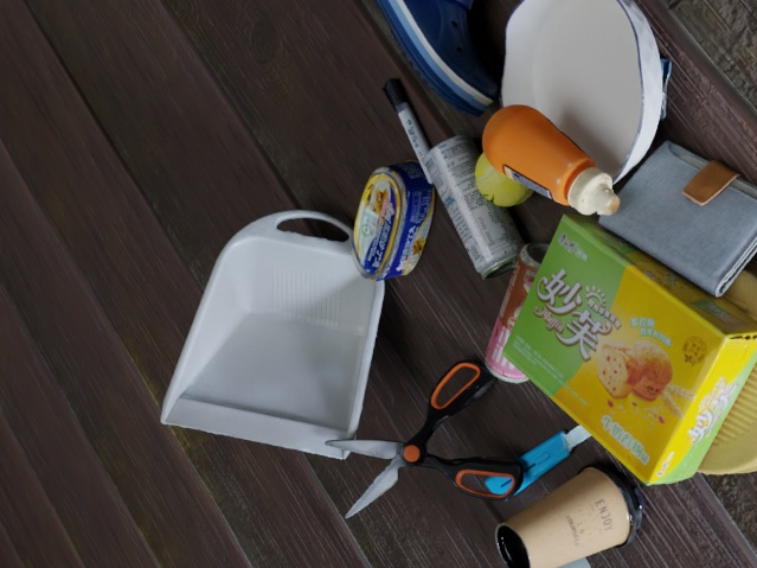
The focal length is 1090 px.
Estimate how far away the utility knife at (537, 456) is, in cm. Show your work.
Opposite edges: (493, 492), (586, 430)
Real size across the view: about 12.2 cm
Size in the image = sqrt((586 - 493)^2 + (492 - 430)^2) = 112 px
Distance from the camera = focal length * real size / size in the image = 1090 * 12.2 / 112 = 118.7 cm
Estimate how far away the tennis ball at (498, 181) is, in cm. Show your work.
Opposite edges: (478, 157), (530, 197)
Real size across the view: about 6.7 cm
Size in the image = sqrt((530 - 478)^2 + (197 - 157)^2) = 66 px
Distance from the camera = focal length * real size / size in the image = 1090 * 6.7 / 66 = 110.7 cm
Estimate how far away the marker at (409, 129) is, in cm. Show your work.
Opposite edges: (386, 81), (432, 181)
Real size across the view: about 12.2 cm
Size in the image = sqrt((432 - 386)^2 + (181 - 81)^2) = 110 px
Distance from the camera = focal length * real size / size in the image = 1090 * 12.2 / 110 = 120.9 cm
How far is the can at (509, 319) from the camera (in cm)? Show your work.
Opposite edges: (525, 244), (506, 381)
Real size across the view: about 14.4 cm
Size in the image = sqrt((525 - 506)^2 + (381 - 244)^2) = 138 px
Distance from the camera = focal length * real size / size in the image = 1090 * 14.4 / 138 = 113.7 cm
